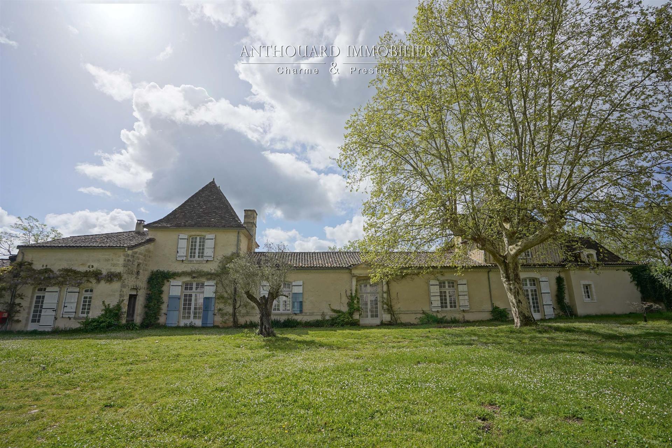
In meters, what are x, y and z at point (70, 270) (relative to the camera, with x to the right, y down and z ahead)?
(-12.02, 2.08, 15.19)

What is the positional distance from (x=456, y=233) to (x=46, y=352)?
41.0 feet

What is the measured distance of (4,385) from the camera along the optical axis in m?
5.75

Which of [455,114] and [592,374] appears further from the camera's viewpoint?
[455,114]

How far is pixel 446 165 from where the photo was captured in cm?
1312

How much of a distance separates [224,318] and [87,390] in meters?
11.3

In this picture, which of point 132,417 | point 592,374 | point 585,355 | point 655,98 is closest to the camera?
point 132,417

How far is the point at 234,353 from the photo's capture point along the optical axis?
8.59m

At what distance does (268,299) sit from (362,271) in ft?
21.8

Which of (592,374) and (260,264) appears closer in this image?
(592,374)

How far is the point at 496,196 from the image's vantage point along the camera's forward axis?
1009cm

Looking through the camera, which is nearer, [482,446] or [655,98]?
[482,446]

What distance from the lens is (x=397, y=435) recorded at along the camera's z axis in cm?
398

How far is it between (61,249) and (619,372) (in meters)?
20.1

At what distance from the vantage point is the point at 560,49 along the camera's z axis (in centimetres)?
1045

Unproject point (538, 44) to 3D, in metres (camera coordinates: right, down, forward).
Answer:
(6.26, -5.56, 10.38)

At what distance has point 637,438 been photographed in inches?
152

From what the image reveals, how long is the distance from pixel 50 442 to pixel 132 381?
234cm

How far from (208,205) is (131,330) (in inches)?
292

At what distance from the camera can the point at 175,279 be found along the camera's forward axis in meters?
17.2

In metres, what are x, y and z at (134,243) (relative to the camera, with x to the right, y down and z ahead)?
(-9.58, 0.94, 15.92)

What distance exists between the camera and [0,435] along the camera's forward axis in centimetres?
405

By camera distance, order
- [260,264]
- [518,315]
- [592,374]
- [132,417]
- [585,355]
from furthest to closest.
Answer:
[260,264], [518,315], [585,355], [592,374], [132,417]
